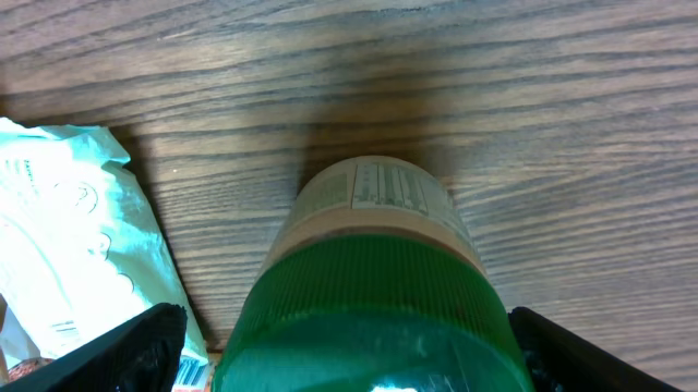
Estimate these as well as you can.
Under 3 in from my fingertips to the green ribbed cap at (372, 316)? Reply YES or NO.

YES

